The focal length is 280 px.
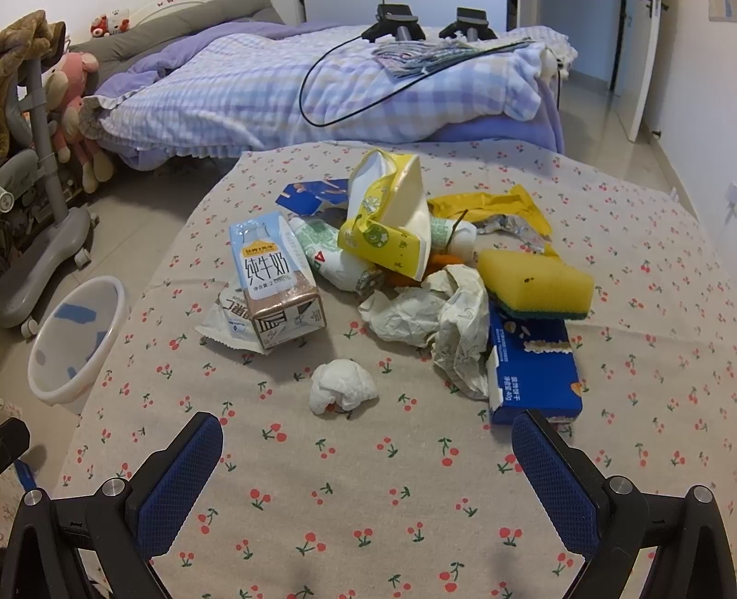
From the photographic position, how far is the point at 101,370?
234 millimetres

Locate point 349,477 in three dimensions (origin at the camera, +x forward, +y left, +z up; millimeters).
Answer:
(172, 12, -100)

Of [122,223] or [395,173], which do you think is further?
[122,223]

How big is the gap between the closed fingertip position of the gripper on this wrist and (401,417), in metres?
0.076

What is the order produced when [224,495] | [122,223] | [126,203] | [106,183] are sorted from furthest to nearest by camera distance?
[106,183]
[126,203]
[122,223]
[224,495]

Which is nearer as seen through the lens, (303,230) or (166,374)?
(166,374)

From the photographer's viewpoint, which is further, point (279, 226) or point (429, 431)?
point (279, 226)

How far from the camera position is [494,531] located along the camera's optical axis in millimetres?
143

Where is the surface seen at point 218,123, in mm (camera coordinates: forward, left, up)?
(615, 357, 435)

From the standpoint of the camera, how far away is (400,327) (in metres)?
0.216

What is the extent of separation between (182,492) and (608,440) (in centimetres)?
24.3

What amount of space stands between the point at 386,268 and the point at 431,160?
254 mm

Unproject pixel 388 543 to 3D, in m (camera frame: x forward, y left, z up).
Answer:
(0.145, -0.010, -0.132)

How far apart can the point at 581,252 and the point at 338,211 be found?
0.825 ft

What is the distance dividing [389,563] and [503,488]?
79mm

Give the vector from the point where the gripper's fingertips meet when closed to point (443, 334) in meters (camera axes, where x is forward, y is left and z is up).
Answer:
(0.061, -0.044, 0.020)

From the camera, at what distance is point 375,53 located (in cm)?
46.2

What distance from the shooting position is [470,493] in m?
0.160

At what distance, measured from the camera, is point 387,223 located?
0.212 metres

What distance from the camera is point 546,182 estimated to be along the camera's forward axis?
369mm

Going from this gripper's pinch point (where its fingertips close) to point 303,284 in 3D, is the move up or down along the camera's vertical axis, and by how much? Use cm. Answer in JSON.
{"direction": "up", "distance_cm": 5.1}

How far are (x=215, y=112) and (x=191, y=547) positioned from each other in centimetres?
83.1

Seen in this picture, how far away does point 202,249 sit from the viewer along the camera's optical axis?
327 mm

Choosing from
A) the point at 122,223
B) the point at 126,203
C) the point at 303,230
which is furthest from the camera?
the point at 126,203

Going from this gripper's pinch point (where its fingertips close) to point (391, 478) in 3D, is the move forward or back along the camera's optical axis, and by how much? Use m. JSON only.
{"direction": "forward", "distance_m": 0.041}

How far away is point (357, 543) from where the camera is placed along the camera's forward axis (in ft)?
0.480

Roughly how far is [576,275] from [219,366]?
26.0cm
